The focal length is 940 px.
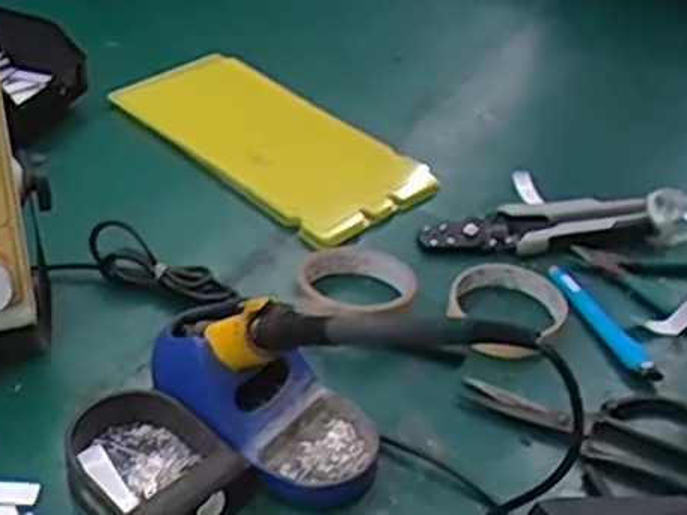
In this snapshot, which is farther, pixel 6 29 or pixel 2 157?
pixel 6 29

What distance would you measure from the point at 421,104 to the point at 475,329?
458 mm

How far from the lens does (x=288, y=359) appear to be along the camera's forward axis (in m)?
0.585

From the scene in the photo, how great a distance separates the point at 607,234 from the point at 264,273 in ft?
0.904

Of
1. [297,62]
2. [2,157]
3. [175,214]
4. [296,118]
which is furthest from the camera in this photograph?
[297,62]

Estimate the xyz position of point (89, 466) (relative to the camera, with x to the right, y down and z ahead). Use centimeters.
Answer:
(-14.6, 12.0, 54.1)

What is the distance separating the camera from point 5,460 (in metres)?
0.559

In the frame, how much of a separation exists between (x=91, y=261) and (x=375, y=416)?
23.3 cm

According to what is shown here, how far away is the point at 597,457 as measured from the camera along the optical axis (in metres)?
0.580

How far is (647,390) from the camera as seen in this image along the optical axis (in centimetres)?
63.3

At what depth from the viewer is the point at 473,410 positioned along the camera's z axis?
0.605 m

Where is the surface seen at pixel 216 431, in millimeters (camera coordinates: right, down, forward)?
(-73, 100, 544)

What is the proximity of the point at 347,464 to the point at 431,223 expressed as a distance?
0.256 metres

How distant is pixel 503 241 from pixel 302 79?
329mm

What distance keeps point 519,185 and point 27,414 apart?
42.4 cm

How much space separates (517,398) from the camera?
617 mm

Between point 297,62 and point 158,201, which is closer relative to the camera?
point 158,201

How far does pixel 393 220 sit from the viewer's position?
755mm

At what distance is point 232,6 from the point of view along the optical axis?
3.324ft

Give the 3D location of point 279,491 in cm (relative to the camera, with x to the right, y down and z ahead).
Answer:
(-3.7, 13.3, 53.8)

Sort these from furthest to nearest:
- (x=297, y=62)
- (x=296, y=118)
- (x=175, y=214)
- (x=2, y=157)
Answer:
(x=297, y=62) > (x=296, y=118) > (x=175, y=214) > (x=2, y=157)

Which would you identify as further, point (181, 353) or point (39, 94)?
point (39, 94)

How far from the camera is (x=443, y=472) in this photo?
56.5cm
